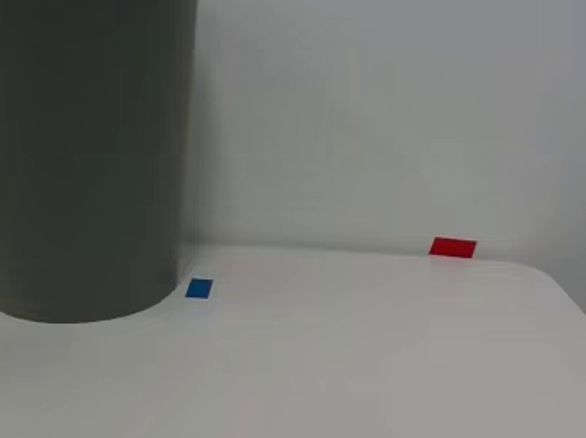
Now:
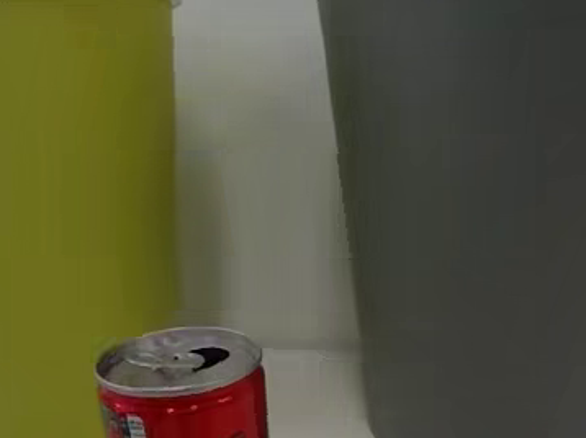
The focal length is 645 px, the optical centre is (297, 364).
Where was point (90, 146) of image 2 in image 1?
out of view
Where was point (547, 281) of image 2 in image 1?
[32, 182]
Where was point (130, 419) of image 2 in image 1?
out of view
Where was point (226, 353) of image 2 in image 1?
out of view
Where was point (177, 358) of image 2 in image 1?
out of view
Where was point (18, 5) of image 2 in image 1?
out of view
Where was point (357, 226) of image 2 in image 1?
out of view
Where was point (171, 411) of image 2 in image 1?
out of view
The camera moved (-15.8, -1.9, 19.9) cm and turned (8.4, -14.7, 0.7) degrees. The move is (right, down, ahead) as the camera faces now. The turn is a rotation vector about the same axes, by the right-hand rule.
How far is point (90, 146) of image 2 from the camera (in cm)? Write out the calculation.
Match in image 1: out of view, so can't triangulate
Depth ≈ 28.7 cm
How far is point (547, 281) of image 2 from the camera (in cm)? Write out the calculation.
Match in image 1: (32, 182)
Lens distortion: small
Corrected for the turn = (32, 182) rotated by (-8.4, 14.7, -0.7) degrees = (214, 292)
Shift in x = 214 - 547 = -333 px
Pixels from centre = 214 - 297 = -83 px
Depth = (focal length × move right - pixels from centre × move ahead) / shift = (645 × (-15.8) - (-83) × 19.9) / (-333) = (-10191 - (-1651.7)) / (-333) = -8539.3 / (-333) = 25.6 cm
